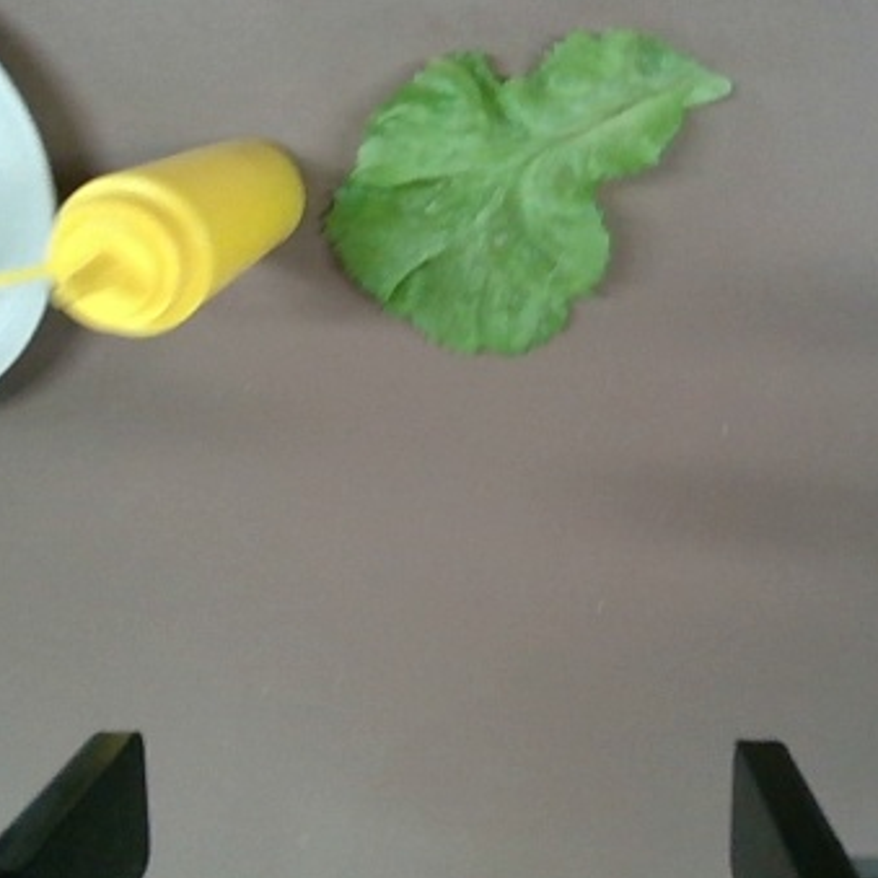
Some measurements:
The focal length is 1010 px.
### If the lettuce leaf located at (503, 187)'s image x-coordinate (increasing rightward) were mistakenly reported using the yellow bottle located at (172, 234)'s, would the value be too large or too small? Answer in JSON.
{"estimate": "too small"}

### A tray lid slides in from the camera's right side. Which is hidden last: the lettuce leaf located at (503, 187) or the yellow bottle located at (172, 234)? Answer in JSON.
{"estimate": "the yellow bottle"}

